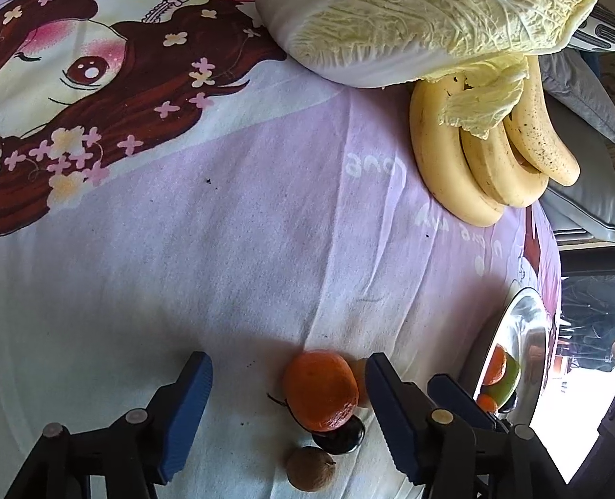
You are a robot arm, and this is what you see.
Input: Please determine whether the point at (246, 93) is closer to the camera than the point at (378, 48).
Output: no
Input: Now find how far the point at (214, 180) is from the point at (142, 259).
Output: 1.8in
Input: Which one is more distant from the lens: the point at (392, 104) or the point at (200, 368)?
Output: the point at (392, 104)
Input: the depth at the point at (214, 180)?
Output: 4.9in
